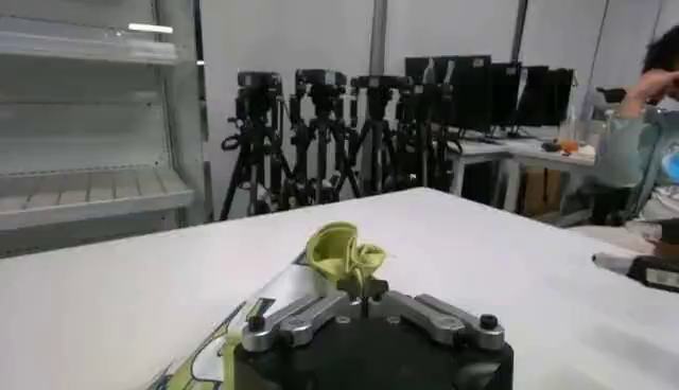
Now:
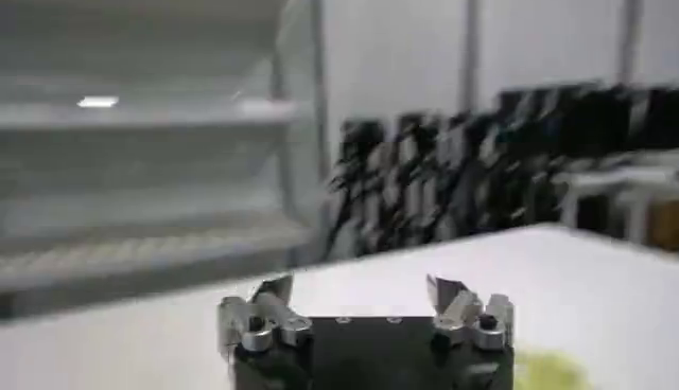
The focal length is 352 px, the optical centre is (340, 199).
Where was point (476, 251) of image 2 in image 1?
[356, 212]
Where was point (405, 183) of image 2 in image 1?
[306, 144]
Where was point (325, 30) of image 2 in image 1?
out of view
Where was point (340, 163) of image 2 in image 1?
[232, 120]
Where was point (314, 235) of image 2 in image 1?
[198, 197]
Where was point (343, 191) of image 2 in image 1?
[238, 150]
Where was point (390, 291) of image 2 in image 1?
[254, 254]
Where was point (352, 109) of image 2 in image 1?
[254, 62]
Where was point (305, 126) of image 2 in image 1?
[188, 73]
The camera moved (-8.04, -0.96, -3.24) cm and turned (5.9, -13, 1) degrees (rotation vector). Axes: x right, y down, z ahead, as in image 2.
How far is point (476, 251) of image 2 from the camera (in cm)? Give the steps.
In image 1: (356, 212)
Lens distortion: small
Corrected for the turn = (356, 212) rotated by (-5.9, 13, -1) degrees = (439, 249)
Parallax in x = 439 - 476 = -37 px
Pixels from centre = 439 - 340 = 99 px
Depth = (focal length · move right - pixels from centre · move ahead) / parallax = (352 · (-8.04) - 99 · (-3.24)) / (-37) = (-2830.08 - (-320.76)) / (-37) = -2509.32 / (-37) = 67.8 cm
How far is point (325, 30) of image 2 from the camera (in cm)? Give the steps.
In image 1: out of view, so can't triangulate
Depth ≈ 152.1 cm
